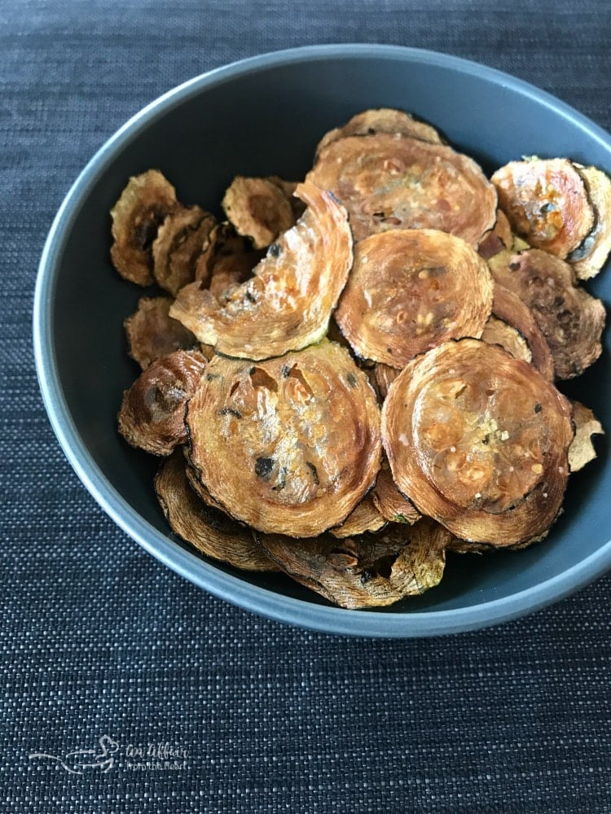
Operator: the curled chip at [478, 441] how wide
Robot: 1.9 inches.
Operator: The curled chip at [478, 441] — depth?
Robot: 8.6 inches.
